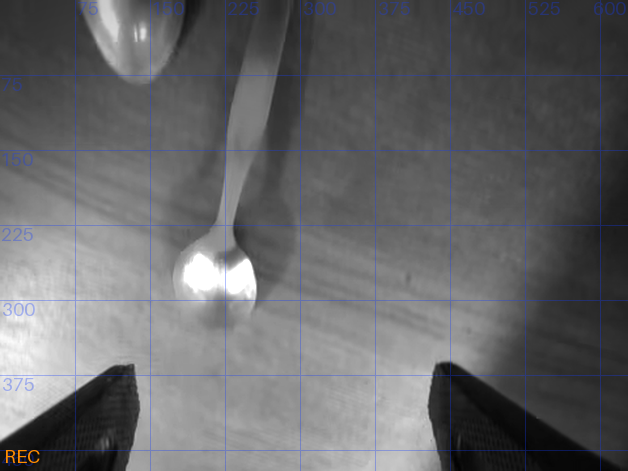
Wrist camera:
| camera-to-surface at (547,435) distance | 0.064 m |
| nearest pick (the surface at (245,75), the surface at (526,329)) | the surface at (245,75) |
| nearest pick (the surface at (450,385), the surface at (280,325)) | the surface at (450,385) |
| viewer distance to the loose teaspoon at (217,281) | 0.141 m |
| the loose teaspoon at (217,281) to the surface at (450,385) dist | 0.081 m |
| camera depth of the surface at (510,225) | 0.141 m |
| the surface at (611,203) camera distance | 0.138 m |
